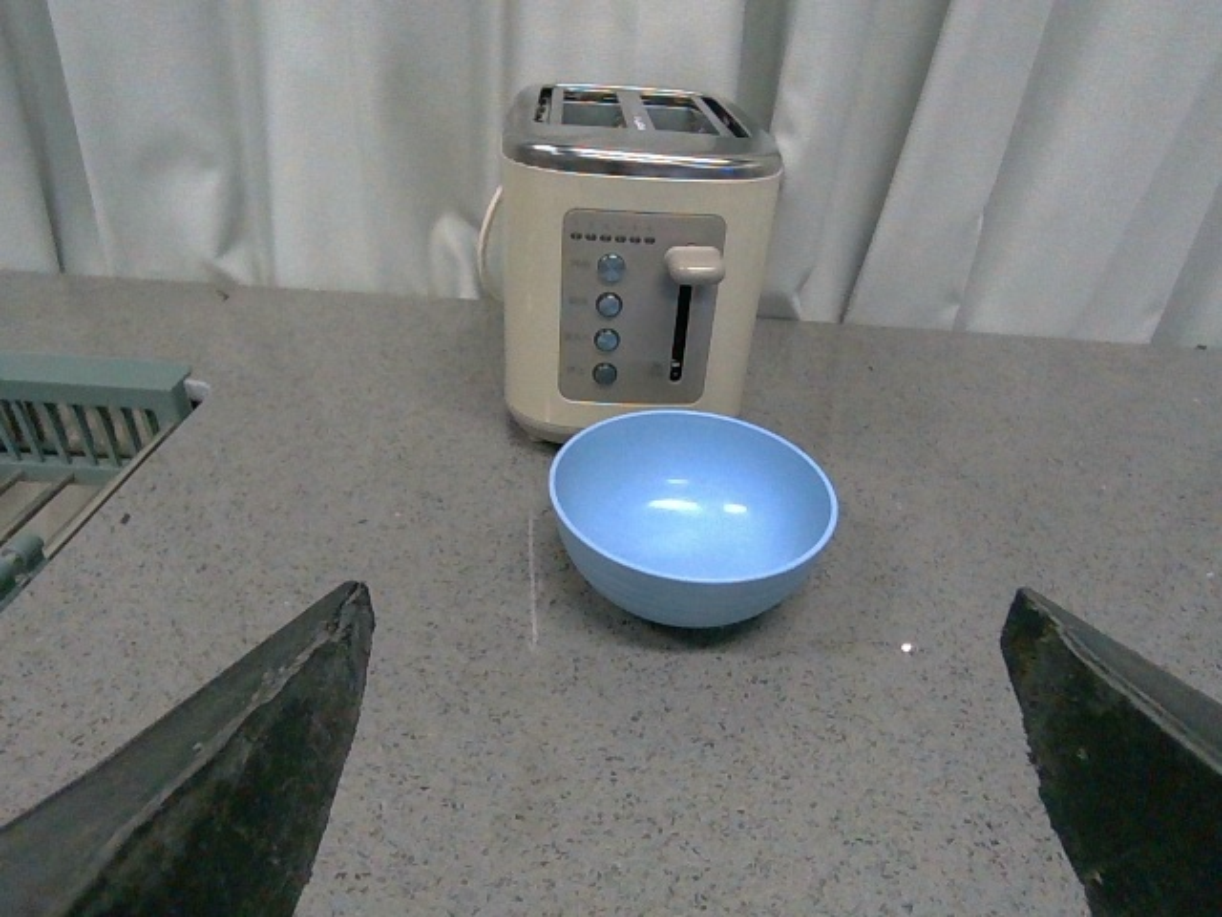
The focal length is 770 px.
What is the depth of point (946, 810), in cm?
28.8
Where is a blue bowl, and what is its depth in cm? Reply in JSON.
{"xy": [697, 516], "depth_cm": 42.3}
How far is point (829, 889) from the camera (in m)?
0.26
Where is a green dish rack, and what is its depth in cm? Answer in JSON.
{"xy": [83, 419], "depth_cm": 55.4}
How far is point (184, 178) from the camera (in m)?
0.65
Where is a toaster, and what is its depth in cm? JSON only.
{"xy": [638, 191], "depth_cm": 39.1}
